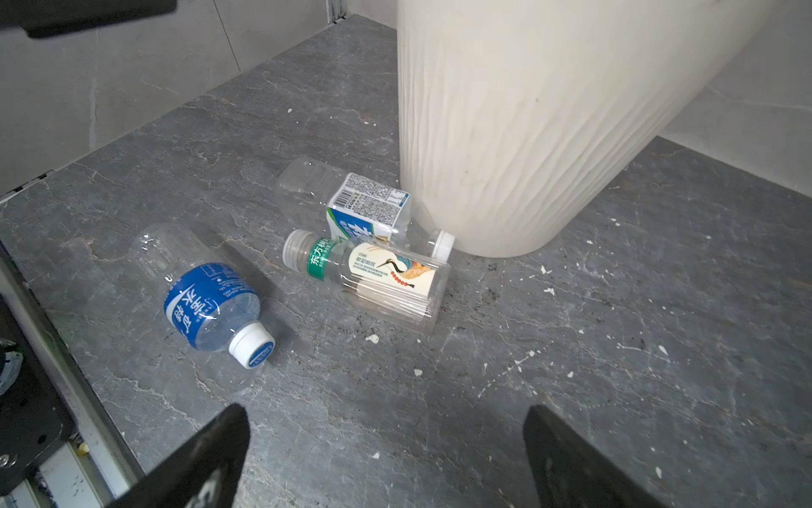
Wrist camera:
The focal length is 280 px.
To reach the white-capped bottle at pixel (336, 203), the blue-labelled bottle at pixel (209, 302) would have to move horizontally in the image, toward the right.
In image terms, the vertical direction the white-capped bottle at pixel (336, 203) must move to reach the blue-labelled bottle at pixel (209, 302) is down.
Considering only the image's vertical axis, the way the white cap at pixel (252, 344) lies from the white-capped bottle at pixel (336, 203) is down.
